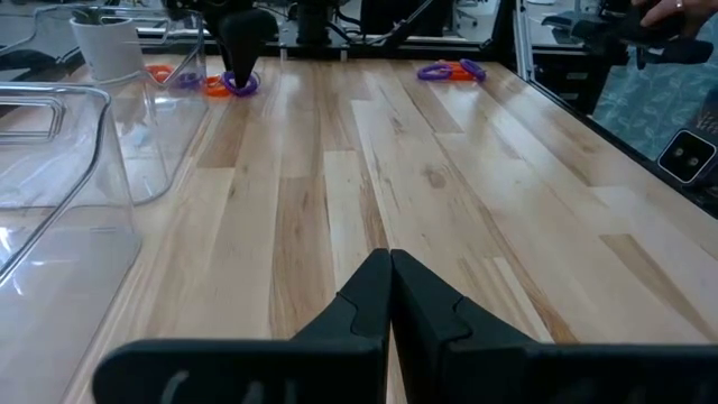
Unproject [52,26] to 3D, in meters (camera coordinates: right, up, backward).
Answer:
(-0.429, 0.248, -0.498)

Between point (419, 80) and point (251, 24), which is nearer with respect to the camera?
point (251, 24)

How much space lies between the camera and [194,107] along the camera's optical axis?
465mm

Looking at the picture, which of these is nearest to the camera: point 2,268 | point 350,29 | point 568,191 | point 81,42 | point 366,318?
point 366,318

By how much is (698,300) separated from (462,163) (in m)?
0.219

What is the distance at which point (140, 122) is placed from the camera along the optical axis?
0.420 metres

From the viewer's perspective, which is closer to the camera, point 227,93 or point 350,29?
point 227,93

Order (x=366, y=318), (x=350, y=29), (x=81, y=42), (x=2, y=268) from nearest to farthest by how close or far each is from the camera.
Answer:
(x=366, y=318) → (x=2, y=268) → (x=81, y=42) → (x=350, y=29)

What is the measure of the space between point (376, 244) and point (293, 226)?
2.73 inches

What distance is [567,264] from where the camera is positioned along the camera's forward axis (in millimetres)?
276

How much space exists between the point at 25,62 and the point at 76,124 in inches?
14.18

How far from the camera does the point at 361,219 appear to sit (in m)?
0.307

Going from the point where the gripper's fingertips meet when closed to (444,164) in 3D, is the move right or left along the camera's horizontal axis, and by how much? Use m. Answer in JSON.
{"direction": "right", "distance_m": 0.078}

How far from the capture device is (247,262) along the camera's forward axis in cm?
26.2

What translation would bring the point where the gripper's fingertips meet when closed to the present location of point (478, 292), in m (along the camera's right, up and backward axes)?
(0.070, -0.041, -0.141)

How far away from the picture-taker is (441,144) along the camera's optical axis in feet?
1.389

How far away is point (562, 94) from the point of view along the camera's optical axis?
29.62 inches

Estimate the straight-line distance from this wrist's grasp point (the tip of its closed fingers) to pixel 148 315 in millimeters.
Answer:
187

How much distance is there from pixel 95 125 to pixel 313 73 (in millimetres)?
418

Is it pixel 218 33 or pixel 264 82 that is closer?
pixel 218 33

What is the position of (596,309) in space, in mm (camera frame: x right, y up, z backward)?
(159, -70, -244)

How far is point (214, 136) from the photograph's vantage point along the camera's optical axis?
1.340ft

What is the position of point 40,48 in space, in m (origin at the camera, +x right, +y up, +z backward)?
(-0.426, 0.208, -0.478)

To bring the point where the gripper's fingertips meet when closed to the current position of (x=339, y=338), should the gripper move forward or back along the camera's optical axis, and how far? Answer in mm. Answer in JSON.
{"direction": "back", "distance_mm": 52}

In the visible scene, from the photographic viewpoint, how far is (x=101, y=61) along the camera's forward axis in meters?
0.495

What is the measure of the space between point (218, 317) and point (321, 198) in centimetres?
13.8

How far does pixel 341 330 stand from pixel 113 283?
0.798 feet
